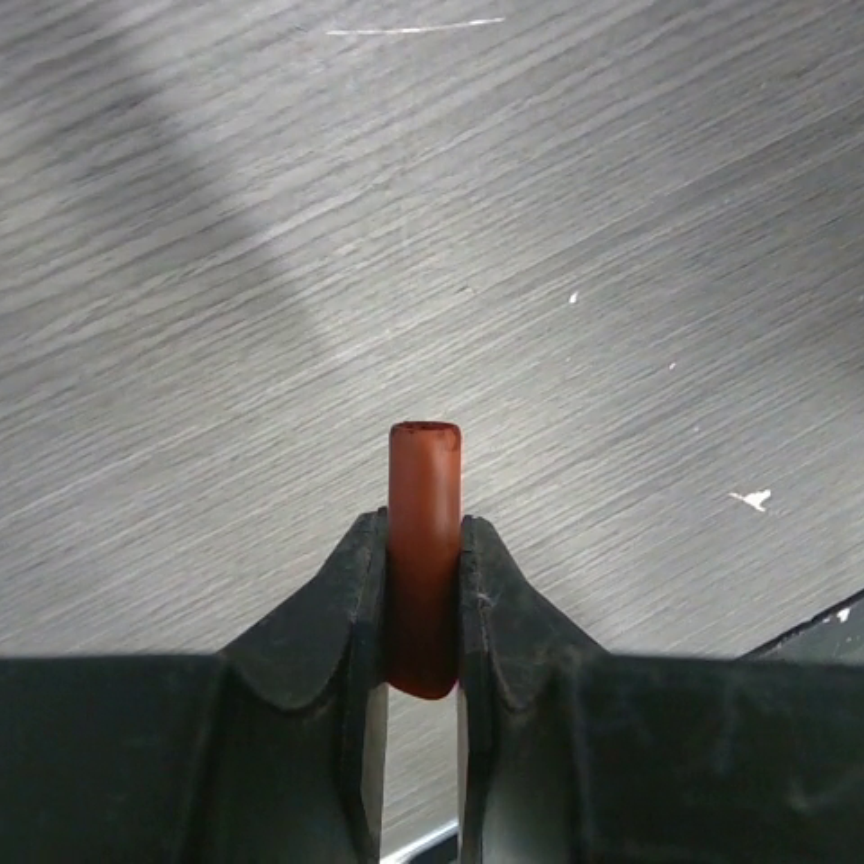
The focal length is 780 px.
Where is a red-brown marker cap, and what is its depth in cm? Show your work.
Position in the image: (425, 477)
Edges: (421, 697), (426, 422)
Size in the image = sqrt((426 - 421)**2 + (697 - 422)**2) = 275 px
Real size ~ 4.3 cm
Distance = focal length * real size / size in the image = 780 * 4.3 / 275 = 12.2 cm
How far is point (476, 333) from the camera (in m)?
0.20
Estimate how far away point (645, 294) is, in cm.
21.2
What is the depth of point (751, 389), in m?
0.25
